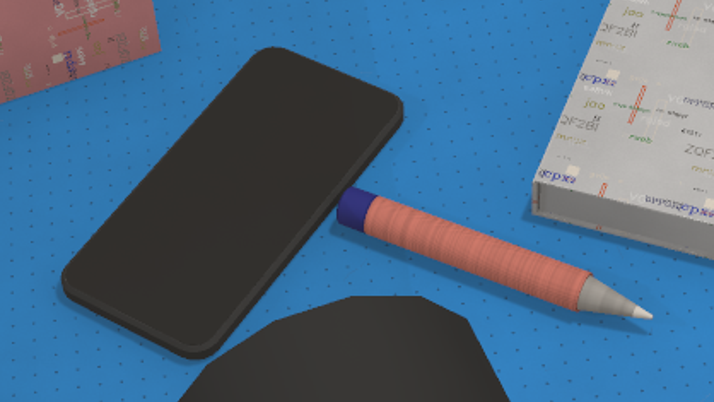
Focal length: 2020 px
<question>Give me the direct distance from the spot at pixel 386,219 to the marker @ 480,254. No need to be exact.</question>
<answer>0.04 metres.</answer>
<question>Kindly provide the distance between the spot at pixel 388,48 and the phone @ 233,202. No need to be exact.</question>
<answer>0.11 metres.</answer>
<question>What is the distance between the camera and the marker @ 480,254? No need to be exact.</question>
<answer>0.75 metres.</answer>
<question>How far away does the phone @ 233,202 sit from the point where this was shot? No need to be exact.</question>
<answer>0.78 metres.</answer>
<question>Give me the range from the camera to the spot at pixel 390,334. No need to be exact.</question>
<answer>0.55 metres.</answer>
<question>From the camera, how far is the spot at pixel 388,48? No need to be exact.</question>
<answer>0.84 metres.</answer>
